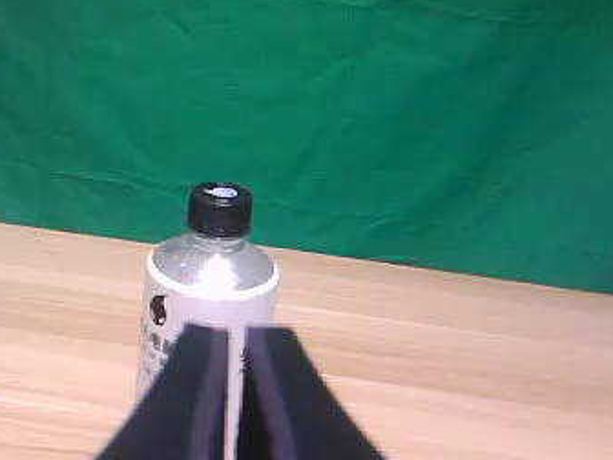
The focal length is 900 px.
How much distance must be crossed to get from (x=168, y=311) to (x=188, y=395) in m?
0.325

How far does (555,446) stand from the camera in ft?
1.992

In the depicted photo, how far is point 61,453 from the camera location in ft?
1.714

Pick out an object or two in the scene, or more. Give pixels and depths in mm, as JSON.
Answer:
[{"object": "white bottle", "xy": [205, 267], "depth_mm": 416}]

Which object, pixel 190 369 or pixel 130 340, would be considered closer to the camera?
pixel 190 369

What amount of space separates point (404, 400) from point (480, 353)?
3.95 inches

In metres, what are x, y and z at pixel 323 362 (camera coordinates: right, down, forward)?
(0.012, 0.095, 0.655)

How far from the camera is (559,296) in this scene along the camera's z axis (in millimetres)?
808

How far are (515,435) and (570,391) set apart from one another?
81mm

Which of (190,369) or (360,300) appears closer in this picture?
(190,369)

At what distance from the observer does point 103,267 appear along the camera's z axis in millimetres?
734

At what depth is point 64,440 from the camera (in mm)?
533

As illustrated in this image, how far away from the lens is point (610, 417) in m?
0.648

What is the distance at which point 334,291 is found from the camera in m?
0.754

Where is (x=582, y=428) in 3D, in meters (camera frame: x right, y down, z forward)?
(0.185, 0.133, 0.631)

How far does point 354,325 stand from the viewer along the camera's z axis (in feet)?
2.318

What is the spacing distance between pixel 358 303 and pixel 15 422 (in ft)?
0.991
